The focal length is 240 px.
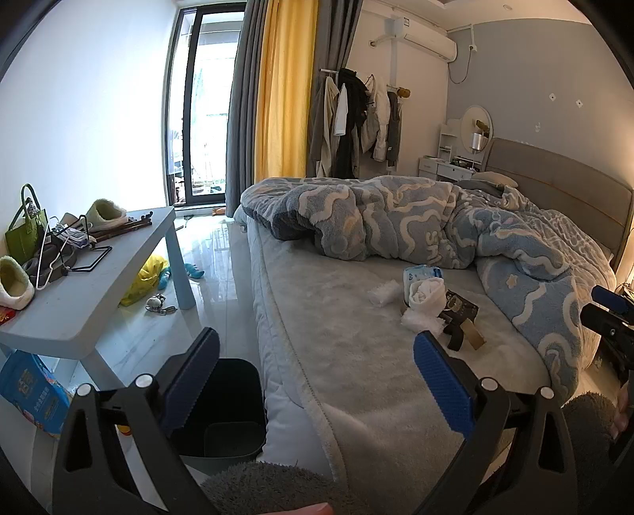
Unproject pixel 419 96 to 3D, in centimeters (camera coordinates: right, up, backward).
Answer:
(114.4, 181.5, -202.3)

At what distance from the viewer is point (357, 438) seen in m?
0.193

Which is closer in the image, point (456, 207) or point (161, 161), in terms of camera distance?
point (456, 207)

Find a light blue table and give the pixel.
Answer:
(99, 293)

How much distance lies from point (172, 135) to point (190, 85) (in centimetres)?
52.8

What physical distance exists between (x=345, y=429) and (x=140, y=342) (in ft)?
3.084

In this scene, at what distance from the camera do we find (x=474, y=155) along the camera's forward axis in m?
1.921

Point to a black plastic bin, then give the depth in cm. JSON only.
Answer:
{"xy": [234, 407], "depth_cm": 53.5}

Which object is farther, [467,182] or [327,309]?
[467,182]

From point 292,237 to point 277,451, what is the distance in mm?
462

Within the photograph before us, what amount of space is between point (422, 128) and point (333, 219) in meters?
2.514

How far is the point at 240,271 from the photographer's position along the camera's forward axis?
51.27 inches

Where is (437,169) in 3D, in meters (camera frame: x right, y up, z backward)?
(1.277, 0.972, -2.176)

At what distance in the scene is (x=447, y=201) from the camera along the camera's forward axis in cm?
62.5

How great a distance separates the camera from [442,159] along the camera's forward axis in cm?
232.5

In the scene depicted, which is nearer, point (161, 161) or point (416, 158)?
point (161, 161)

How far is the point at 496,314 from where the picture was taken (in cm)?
37.7

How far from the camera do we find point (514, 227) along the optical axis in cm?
40.0

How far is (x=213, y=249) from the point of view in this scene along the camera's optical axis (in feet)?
4.977
